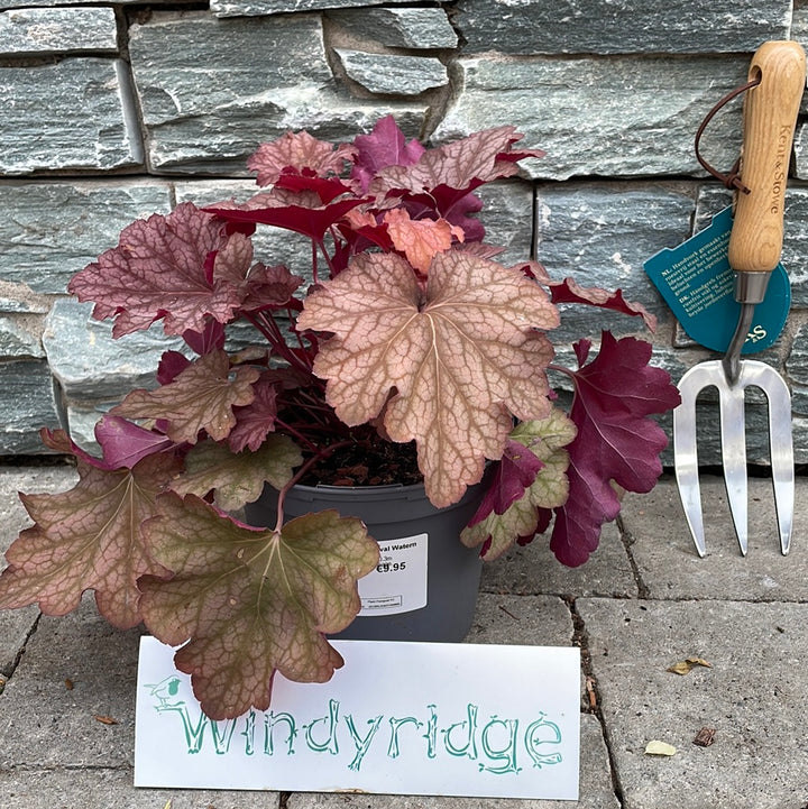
1. Tell me how long the garden fork at (750, 293) is, end to end. Give it in mm. Reply in plain English.
Best guess, 313 mm.
2. how wide is the blue product tag at (714, 290), more than 100 mm?
Nope
3. Could a parallel gripper set to 40 mm close around the leather hanging loop at (735, 169)?
Yep
4. How big is the white sign card at (377, 725) along its longest side? Give it in mm. Reply in plain English.
About 220 mm, I think.
5. What distance separates the black plastic pot at (406, 561) from the camera? Give it in mm. Reply in plain English.
719 mm from the camera.
